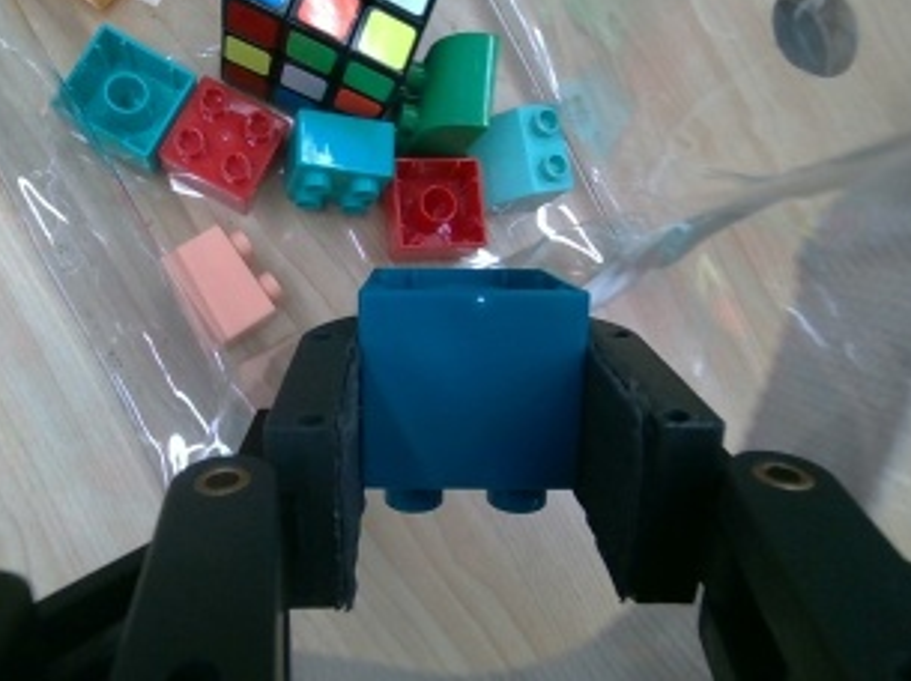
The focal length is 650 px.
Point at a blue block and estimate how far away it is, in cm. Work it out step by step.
Position in the image: (339, 162)
Edges: (289, 158), (393, 165)
Span in the image = sqrt((393 - 289)**2 + (165 - 158)**2) = 104 px
True span ~ 3.3 cm
Depth = focal length * true span / span in the image = 650 * 3.3 / 104 = 20.6 cm
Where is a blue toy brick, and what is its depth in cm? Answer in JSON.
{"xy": [129, 88], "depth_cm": 20.4}
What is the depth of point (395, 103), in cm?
22.2
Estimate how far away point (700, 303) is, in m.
0.272
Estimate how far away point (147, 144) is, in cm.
20.6
